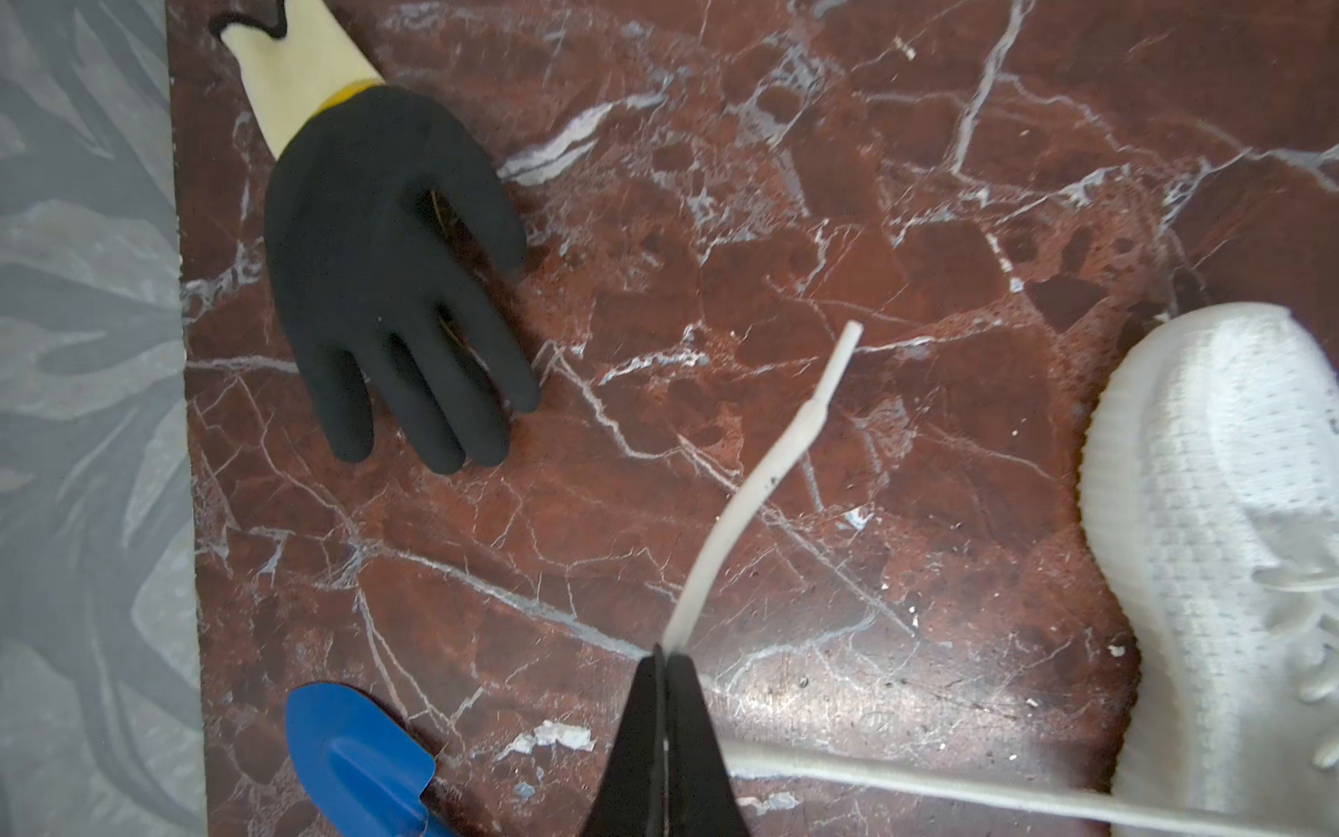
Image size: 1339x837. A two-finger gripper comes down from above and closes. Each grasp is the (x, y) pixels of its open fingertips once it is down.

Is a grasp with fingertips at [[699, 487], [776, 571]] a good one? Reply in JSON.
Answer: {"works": true}

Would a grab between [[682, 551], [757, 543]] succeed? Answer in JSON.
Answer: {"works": true}

